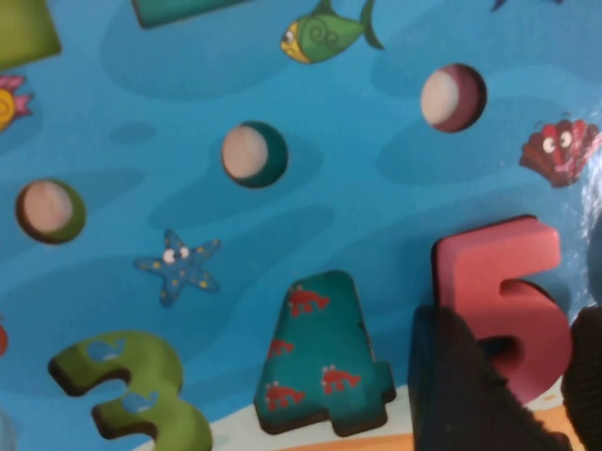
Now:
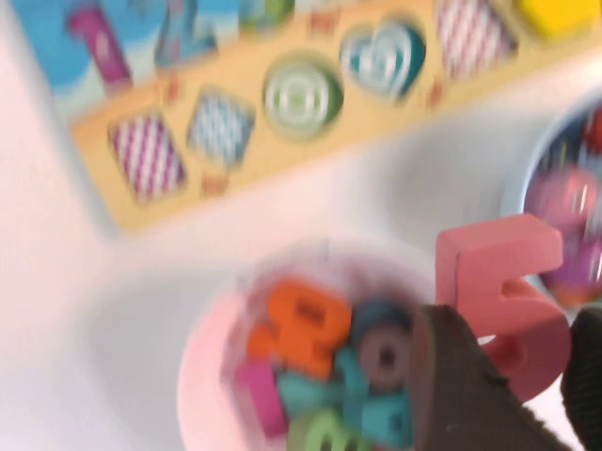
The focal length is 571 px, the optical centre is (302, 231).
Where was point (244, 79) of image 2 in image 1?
out of view
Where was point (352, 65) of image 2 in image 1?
out of view
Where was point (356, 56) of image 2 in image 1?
out of view
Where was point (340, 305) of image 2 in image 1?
out of view
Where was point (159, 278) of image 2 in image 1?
out of view
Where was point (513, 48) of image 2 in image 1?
out of view
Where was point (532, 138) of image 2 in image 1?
out of view
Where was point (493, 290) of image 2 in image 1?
moved
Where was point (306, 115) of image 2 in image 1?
out of view
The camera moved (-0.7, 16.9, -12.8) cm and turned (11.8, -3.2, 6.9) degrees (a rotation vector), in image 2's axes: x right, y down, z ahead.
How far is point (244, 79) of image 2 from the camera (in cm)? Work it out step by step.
Match in image 1: out of view, so can't triangulate
Estimated depth ≈ 24.5 cm
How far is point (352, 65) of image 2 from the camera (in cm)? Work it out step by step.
Match in image 1: out of view, so can't triangulate
Estimated depth ≈ 24.7 cm
